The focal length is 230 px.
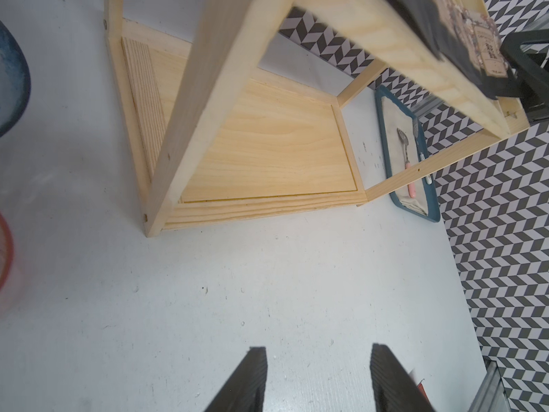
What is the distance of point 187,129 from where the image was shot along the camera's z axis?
0.098 m

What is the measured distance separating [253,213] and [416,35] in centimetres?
19.4

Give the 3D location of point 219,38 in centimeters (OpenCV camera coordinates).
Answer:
(-1.5, -4.3, 7.0)

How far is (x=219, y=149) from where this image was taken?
9.98 inches

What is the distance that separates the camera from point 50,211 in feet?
0.624

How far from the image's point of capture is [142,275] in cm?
20.4

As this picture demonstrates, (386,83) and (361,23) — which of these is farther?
(386,83)

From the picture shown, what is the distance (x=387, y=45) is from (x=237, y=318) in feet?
0.756

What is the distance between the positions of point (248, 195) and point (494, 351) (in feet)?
2.529

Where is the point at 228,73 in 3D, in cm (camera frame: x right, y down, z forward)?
(-1.3, -3.6, 7.3)

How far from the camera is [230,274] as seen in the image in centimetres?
24.0

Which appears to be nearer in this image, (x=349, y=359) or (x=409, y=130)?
(x=349, y=359)

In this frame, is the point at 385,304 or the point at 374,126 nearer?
the point at 385,304

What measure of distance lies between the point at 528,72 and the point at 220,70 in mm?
321

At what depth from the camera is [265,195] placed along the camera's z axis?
265mm

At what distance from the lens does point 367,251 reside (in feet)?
1.210

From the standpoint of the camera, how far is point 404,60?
0.277 ft
